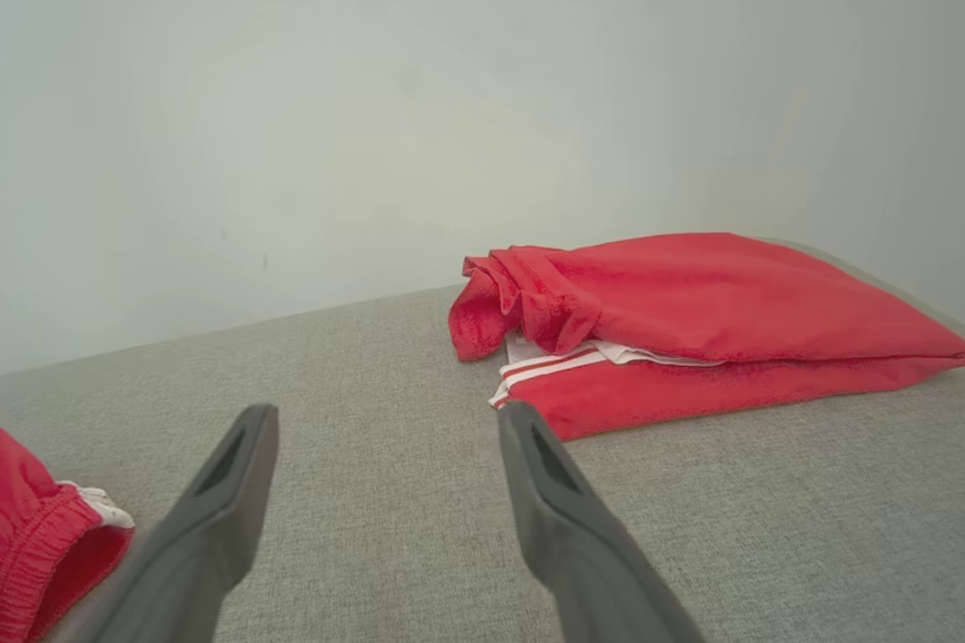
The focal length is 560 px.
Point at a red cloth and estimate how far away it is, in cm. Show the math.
Pixel: (713, 297)
Opposite edges: (455, 349), (920, 312)
Span in the image = √((920 − 455)² + (349 − 312)²) = 466 px
Actual span ≈ 21.4 cm
Distance from the camera = focal length × actual span ÷ span in the image = 560 × 21.4 ÷ 466 = 25.7 cm
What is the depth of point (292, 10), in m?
0.448
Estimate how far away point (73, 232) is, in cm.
53.3
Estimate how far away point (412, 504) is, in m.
0.223
